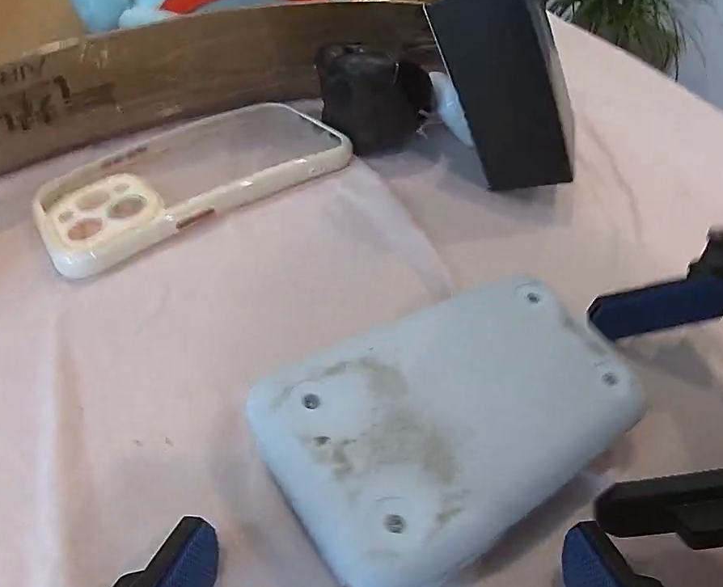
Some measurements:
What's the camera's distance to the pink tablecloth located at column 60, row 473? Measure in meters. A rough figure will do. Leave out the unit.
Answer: 0.12
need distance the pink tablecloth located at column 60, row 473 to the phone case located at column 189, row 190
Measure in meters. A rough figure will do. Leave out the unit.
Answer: 0.14
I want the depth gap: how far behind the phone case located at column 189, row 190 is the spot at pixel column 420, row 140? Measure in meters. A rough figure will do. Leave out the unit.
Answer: 0.06
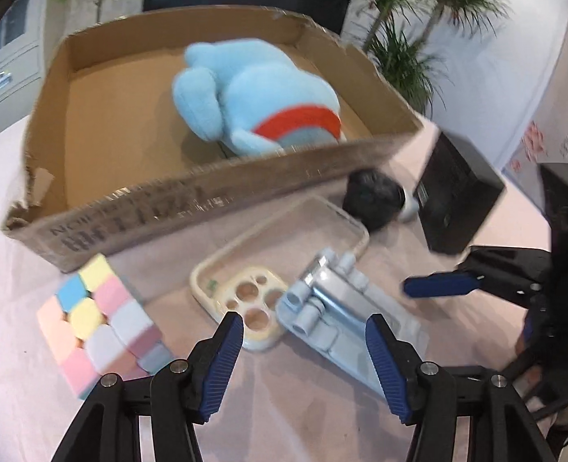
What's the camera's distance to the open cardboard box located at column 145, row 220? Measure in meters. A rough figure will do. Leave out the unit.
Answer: 0.16
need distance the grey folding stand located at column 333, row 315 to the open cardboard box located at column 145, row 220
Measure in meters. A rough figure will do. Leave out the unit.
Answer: 0.14
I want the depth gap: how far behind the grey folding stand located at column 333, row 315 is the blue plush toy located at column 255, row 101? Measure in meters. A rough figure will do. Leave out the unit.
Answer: 0.05
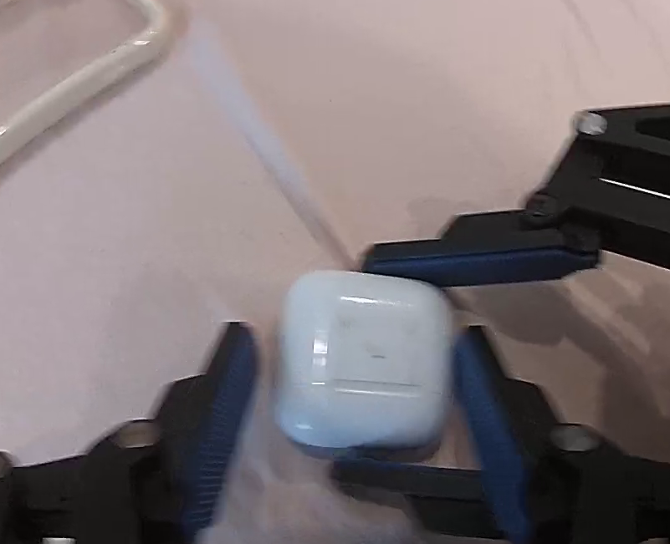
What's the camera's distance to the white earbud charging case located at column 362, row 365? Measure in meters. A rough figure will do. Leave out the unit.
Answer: 0.12
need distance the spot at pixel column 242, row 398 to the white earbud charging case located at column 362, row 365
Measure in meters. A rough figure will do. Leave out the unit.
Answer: 0.03
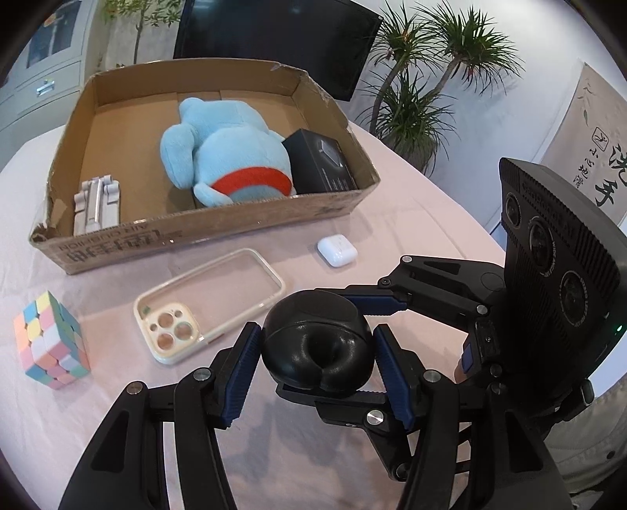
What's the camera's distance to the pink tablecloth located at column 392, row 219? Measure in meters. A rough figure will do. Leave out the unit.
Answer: 0.42
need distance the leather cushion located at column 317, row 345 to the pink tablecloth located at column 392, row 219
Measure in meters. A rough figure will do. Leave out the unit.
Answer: 0.37
